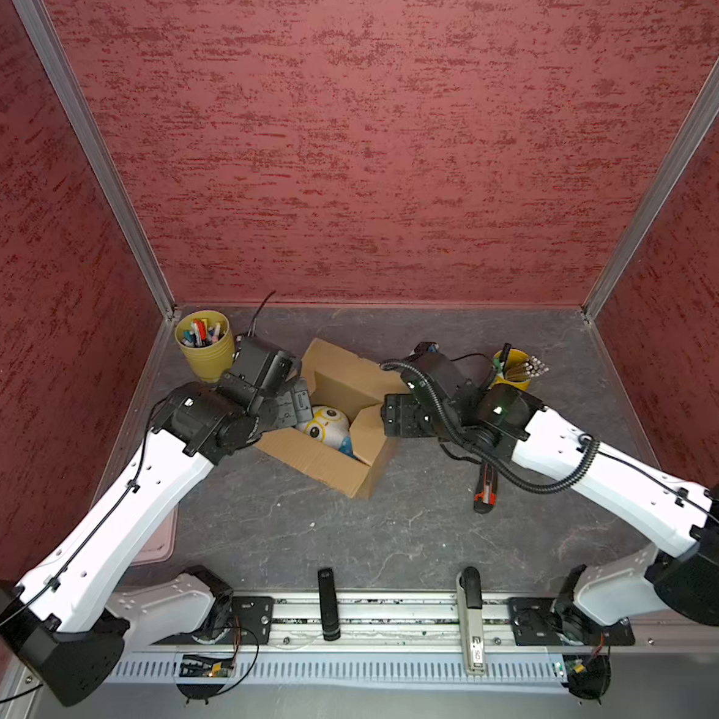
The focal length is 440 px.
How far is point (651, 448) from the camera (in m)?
1.028
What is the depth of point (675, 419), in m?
0.948
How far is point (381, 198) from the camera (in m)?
0.996
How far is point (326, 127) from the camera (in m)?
0.875
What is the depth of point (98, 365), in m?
0.958
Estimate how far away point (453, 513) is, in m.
0.883
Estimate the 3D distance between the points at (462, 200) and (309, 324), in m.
0.496
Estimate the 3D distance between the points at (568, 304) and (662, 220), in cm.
32.5
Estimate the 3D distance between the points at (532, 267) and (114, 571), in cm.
109.4
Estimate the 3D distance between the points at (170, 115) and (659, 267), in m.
1.090
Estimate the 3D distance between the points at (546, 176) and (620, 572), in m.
0.776
